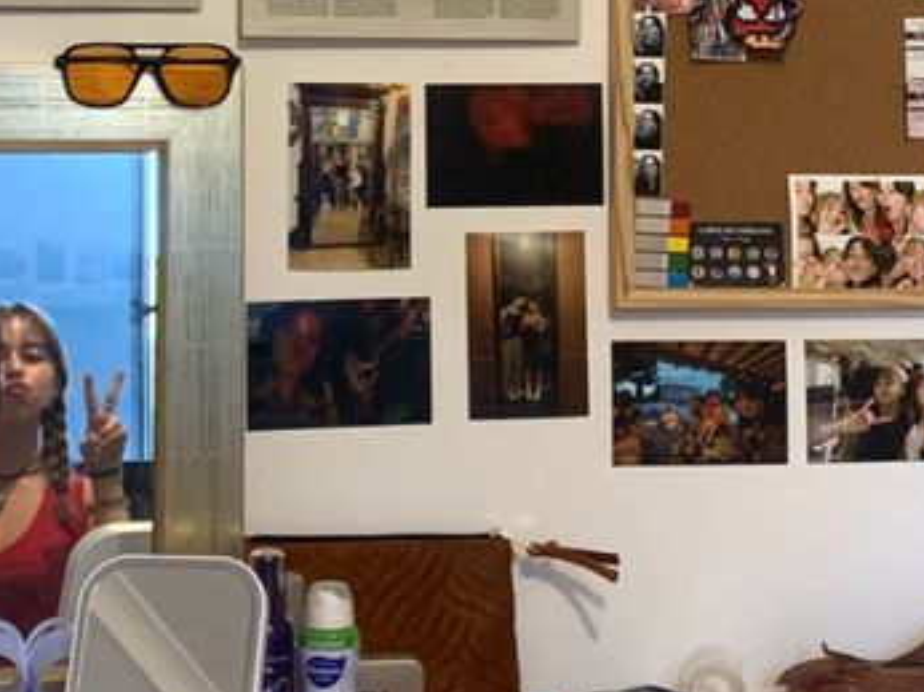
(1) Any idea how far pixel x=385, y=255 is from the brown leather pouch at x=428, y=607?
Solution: About 269mm, straight-line.
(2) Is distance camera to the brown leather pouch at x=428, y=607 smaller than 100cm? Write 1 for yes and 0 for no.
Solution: 0
